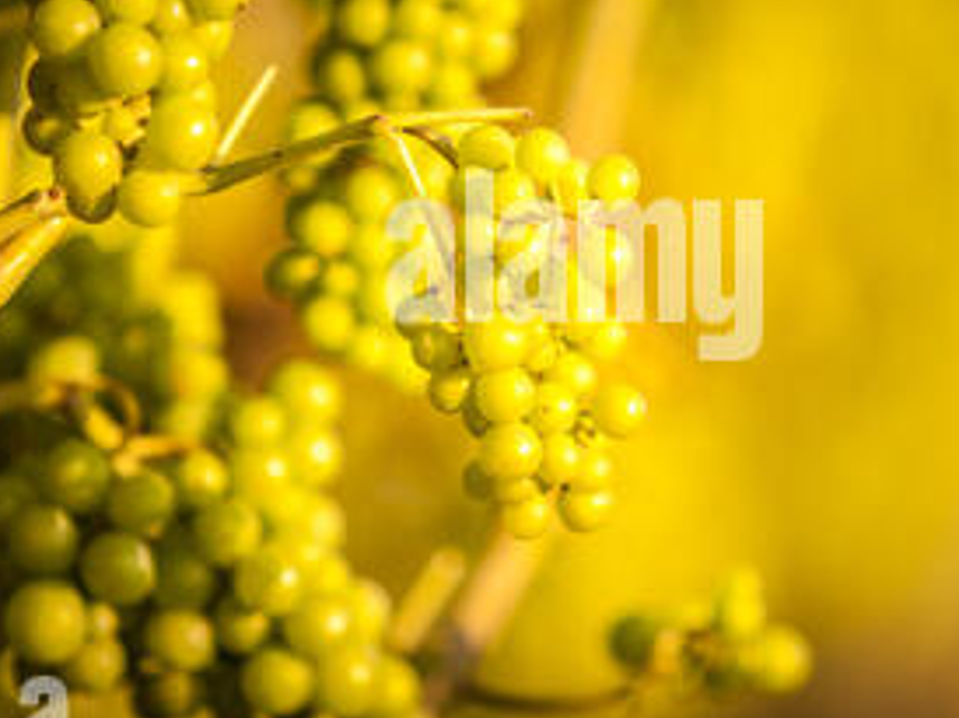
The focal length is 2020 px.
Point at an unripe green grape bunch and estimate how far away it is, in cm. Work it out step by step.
Location: (533, 327)
Edges: (523, 134), (540, 534)
Apparent size = √((540 − 523)² + (534 − 134)²) = 400 px
Physical size ≈ 8.1 cm
Distance = focal length × physical size / apparent size = 2020 × 8.1 / 400 = 40.9 cm
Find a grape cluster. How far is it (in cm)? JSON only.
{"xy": [397, 50], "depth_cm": 48.1}
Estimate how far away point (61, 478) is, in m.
0.456
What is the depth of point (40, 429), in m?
0.480
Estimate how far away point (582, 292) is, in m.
0.411
